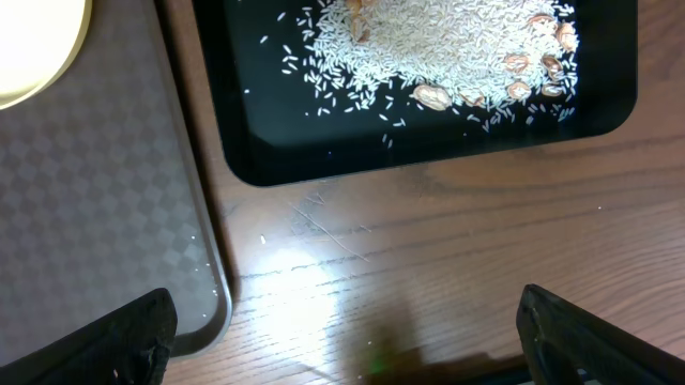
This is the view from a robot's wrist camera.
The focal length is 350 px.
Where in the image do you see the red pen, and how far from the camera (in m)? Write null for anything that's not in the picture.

null

Please tell me the depth of the point at [663, 305] as seen from the camera. I need it in m.

0.298 meters

The point at [600, 16] and the point at [67, 144]: distance? I need it in m.

0.395 meters

Point to the table, then give the depth in m. Write null for anything that's not in the picture.

[429, 246], 0.284 meters

